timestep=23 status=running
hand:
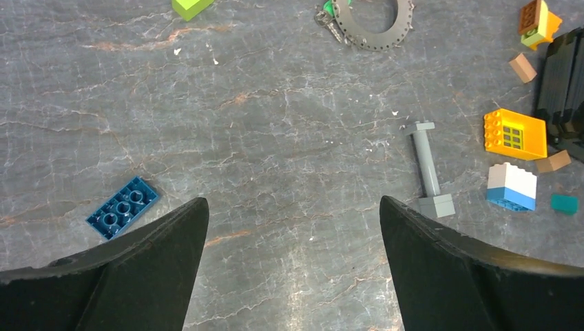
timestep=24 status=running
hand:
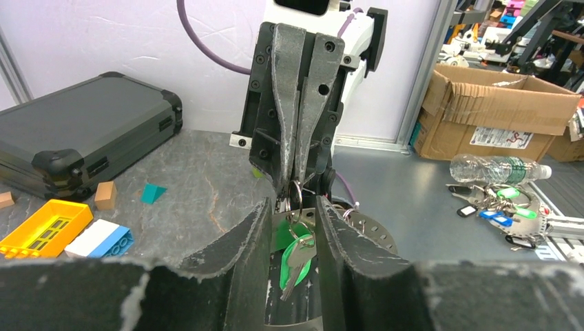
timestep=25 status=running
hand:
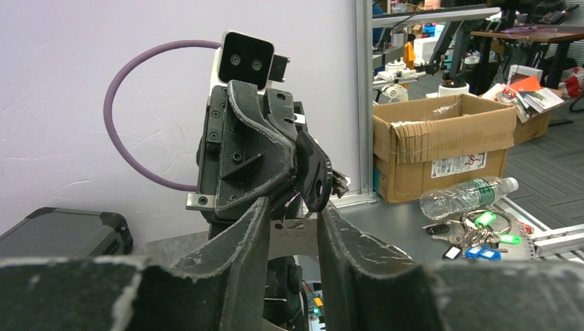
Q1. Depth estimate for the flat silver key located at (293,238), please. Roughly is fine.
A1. 17 cm or so.

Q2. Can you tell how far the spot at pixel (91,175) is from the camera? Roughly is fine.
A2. It's 66 cm away.

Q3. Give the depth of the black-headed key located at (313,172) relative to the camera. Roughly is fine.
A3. Its depth is about 12 cm.

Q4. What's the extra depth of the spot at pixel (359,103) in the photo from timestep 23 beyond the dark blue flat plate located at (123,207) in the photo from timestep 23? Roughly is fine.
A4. My estimate is 12 cm.

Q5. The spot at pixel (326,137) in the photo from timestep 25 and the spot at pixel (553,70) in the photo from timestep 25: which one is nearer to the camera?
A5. The spot at pixel (326,137) in the photo from timestep 25 is in front.

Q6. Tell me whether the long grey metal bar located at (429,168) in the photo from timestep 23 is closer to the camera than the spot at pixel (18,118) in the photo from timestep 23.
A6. no

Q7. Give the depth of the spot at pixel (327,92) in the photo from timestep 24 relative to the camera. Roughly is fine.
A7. I'd estimate 20 cm.

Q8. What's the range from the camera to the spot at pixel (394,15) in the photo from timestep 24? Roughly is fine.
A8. I'd say 64 cm.

